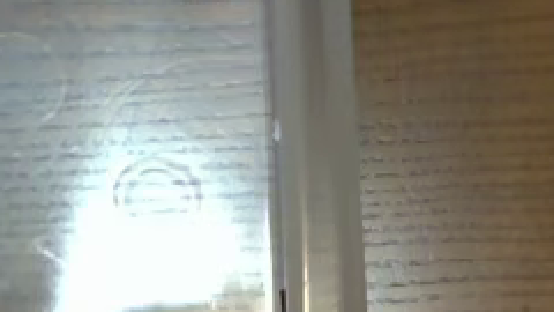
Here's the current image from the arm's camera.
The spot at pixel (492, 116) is 0.00 m above the table.
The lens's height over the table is 0.16 m.
